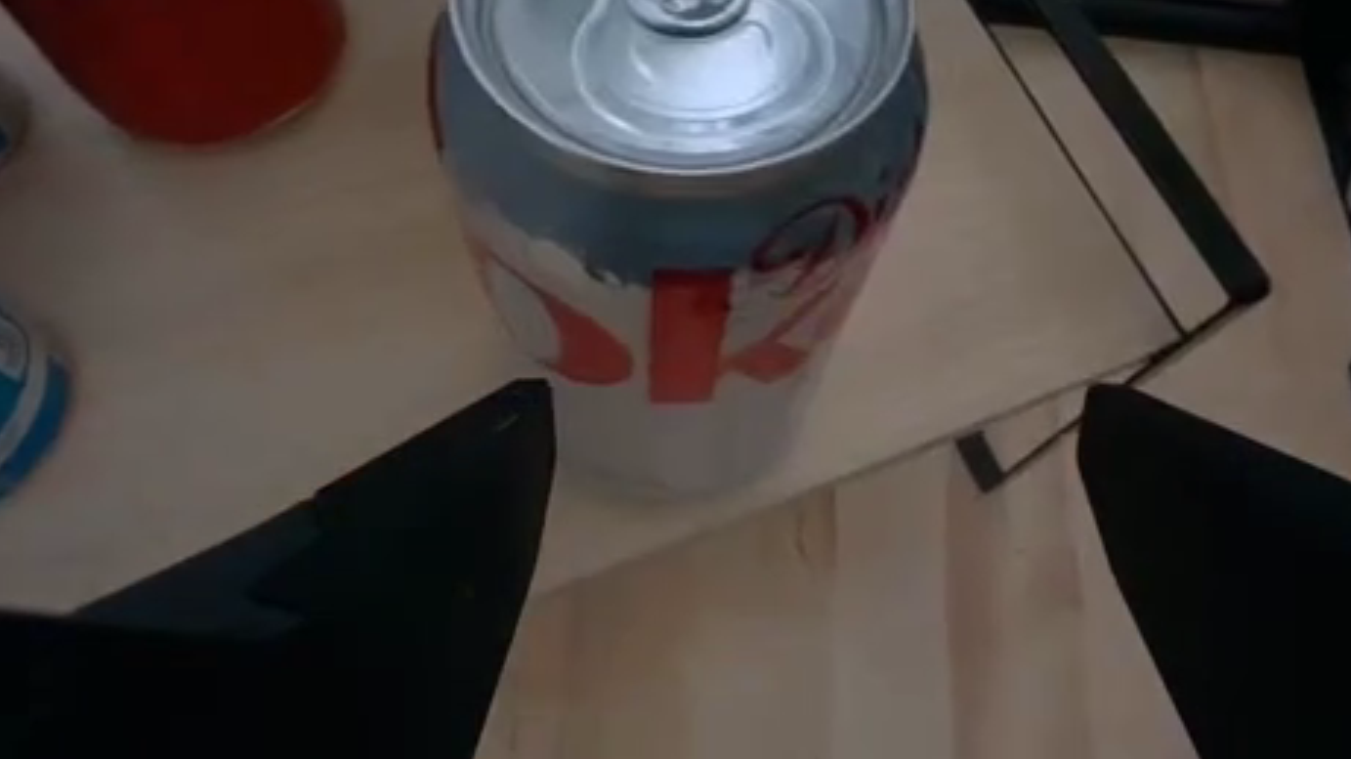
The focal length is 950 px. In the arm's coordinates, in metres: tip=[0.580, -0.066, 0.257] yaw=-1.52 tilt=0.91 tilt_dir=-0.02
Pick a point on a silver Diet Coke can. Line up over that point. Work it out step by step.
Silver Diet Coke can: pixel (675, 142)
Going straight down, the gripper lands at: (701, 714)
Gap right in the image ≈ -0.019 m
Gap up in the image ≈ 0.021 m
Image right, in the arm's axes = (cos(yaw), sin(yaw)) = (cos(-1.52), sin(-1.52)) = (0.051, -0.999)
Image up, in the arm's axes = (-sin(yaw), cos(yaw)) = (0.999, 0.051)
Move = gap right × image right + gap up × image up = -0.019 × (0.051, -0.999) + 0.021 × (0.999, 0.051) = (0.020, 0.020) m
New position = tip + move = (0.580, -0.066) + (0.020, 0.020) = (0.600, -0.046) m
Distance to move = √(0.020² + 0.020²) = 0.028 m
Lined up to begin with (within 0.02 m)? 0.028 ≥ 0.02, so no
